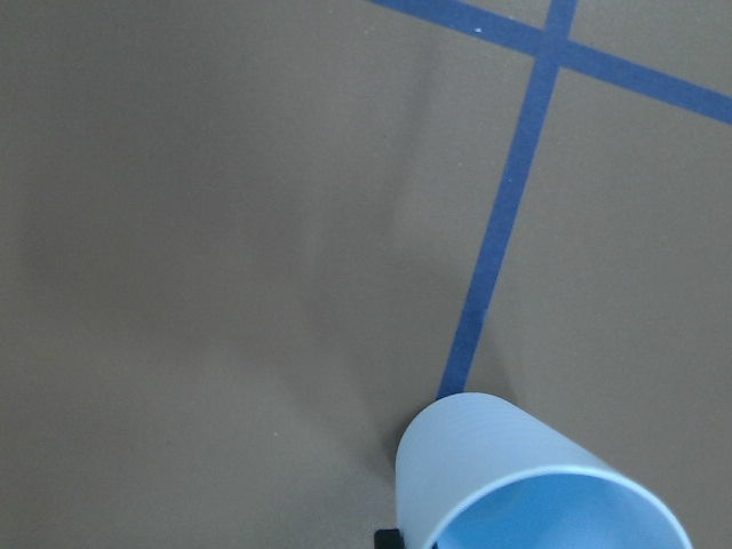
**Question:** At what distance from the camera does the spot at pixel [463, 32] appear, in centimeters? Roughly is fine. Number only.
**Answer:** 21

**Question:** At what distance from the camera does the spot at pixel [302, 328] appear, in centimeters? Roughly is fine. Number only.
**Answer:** 22

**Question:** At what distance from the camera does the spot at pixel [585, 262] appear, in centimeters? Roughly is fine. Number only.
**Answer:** 23

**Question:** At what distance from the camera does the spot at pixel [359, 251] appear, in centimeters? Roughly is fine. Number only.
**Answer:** 22

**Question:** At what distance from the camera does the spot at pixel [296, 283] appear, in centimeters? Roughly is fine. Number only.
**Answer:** 21

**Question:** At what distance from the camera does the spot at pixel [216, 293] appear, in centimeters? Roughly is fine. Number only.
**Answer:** 21

